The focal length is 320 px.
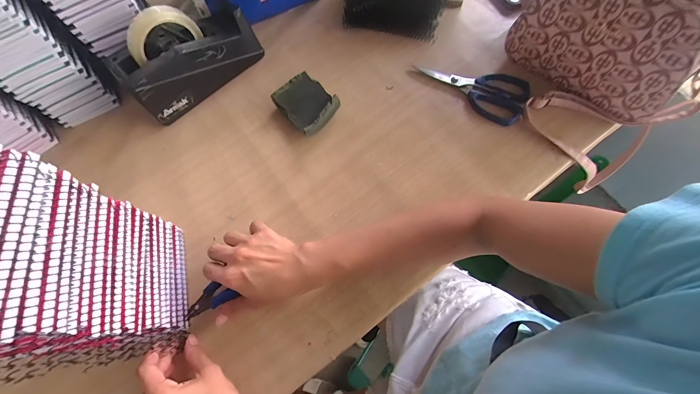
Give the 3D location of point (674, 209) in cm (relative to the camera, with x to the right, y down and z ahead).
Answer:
(22.0, 0.8, 22.0)

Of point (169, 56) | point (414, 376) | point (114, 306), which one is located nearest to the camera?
point (114, 306)

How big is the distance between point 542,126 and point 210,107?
554 mm

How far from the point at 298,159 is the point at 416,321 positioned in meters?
0.329

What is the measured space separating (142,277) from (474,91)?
51.9 cm

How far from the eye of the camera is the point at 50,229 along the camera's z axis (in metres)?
0.258

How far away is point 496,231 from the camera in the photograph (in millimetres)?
333

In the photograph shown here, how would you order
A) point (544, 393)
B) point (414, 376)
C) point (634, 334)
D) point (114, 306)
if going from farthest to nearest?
point (414, 376)
point (114, 306)
point (544, 393)
point (634, 334)

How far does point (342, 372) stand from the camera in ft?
4.071

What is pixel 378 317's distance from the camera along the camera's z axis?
41.0 centimetres

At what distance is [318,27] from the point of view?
596 mm

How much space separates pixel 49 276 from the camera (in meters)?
0.248

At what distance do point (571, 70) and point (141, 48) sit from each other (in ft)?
2.051

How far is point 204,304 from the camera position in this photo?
39.8cm

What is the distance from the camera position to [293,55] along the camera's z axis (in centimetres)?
56.9

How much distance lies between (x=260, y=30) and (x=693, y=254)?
634 mm

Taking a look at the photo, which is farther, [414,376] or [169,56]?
[414,376]

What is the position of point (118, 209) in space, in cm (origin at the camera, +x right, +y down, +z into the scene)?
(-24.5, 1.4, 34.4)

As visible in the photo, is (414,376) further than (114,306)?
Yes

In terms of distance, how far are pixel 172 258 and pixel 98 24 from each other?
1.154 feet

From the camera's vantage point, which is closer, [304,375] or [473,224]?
[473,224]

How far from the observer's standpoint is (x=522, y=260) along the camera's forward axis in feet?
1.031

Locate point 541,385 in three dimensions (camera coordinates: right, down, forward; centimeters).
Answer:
(13.8, 13.6, 23.4)
